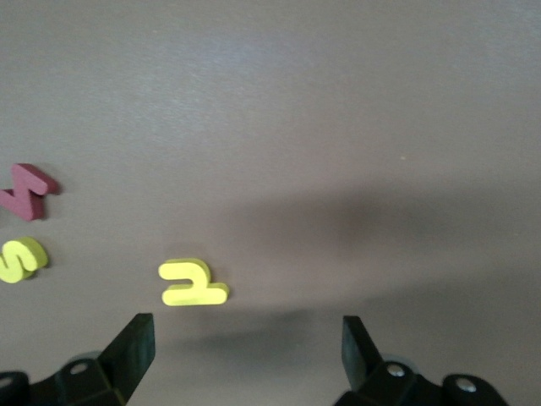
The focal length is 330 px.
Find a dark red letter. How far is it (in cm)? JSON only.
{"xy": [27, 192], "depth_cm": 16.5}
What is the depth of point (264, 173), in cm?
16.4
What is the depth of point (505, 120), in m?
0.15
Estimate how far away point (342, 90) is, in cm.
15.6
